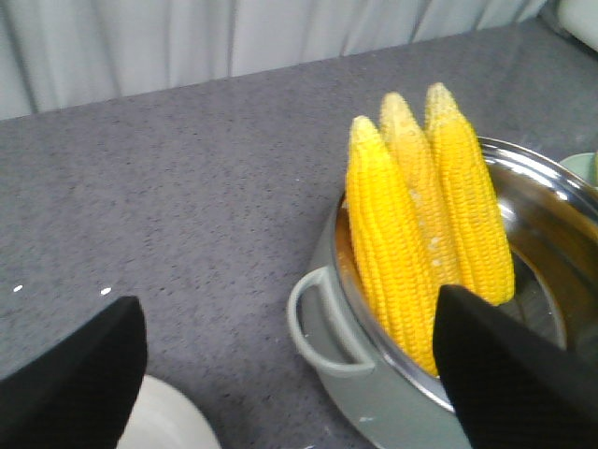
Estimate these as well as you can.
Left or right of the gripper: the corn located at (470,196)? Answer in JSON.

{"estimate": "right"}

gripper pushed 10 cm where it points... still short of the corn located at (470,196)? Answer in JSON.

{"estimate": true}

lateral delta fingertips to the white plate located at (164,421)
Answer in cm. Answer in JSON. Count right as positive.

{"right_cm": -8.8}

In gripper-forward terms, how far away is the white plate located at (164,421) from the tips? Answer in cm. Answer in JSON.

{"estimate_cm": 15.9}

